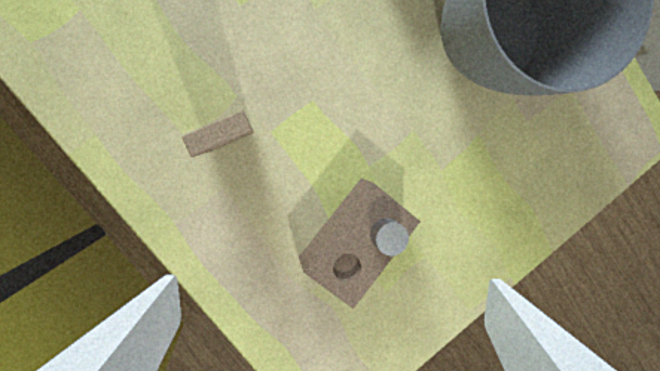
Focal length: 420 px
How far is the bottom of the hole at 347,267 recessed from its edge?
Approximately 0.8 cm
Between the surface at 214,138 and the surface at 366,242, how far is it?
Approximately 16.9 cm
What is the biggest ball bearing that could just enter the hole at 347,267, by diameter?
Approximately 2.5 cm
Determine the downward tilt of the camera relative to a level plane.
Approximately 78 deg
